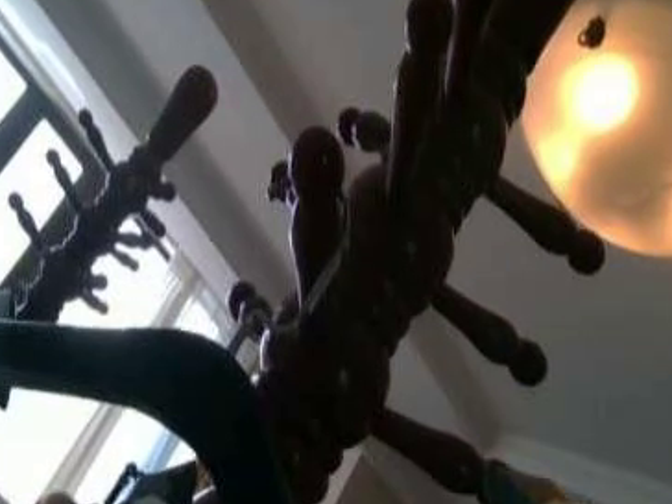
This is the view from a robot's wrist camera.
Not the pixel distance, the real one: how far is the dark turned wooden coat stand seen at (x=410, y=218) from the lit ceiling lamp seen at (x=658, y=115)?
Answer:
Around 1.02 meters, point to point.
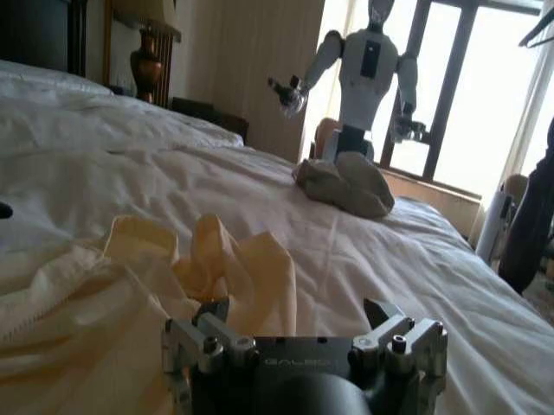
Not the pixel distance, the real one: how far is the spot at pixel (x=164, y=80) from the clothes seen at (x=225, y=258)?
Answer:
Around 2.51 meters, point to point.
